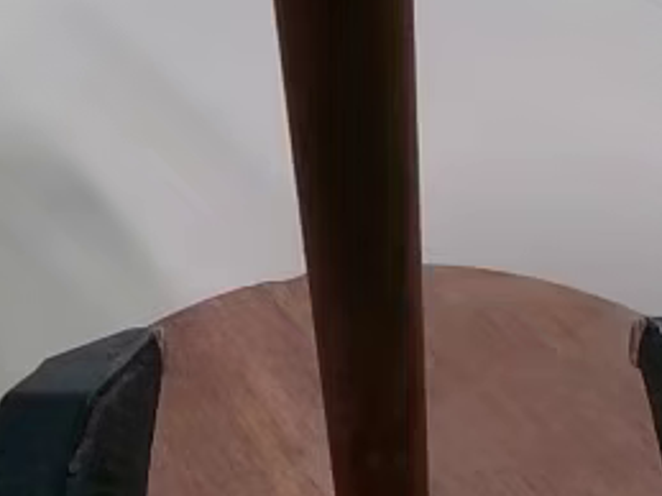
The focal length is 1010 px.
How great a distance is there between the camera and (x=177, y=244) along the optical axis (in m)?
0.228

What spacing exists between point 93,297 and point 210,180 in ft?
0.159

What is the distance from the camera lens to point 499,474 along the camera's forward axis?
12.9 centimetres

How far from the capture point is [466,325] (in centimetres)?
15.1

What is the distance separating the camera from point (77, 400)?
0.075 m

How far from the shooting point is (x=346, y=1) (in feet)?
0.245

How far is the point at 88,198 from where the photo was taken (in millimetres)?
246

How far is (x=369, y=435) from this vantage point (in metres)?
0.099

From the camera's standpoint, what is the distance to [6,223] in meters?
0.239

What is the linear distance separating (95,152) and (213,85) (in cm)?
4.1

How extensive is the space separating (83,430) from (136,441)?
0.014 m

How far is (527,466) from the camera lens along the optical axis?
0.425ft

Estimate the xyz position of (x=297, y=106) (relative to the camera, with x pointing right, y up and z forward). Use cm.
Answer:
(-0.3, 1.1, 8.1)

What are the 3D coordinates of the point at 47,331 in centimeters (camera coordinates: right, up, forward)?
(-5.9, -1.7, 20.8)

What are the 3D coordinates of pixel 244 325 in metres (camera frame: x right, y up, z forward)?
(-0.013, -0.012, 0.156)

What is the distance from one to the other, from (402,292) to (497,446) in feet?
0.162
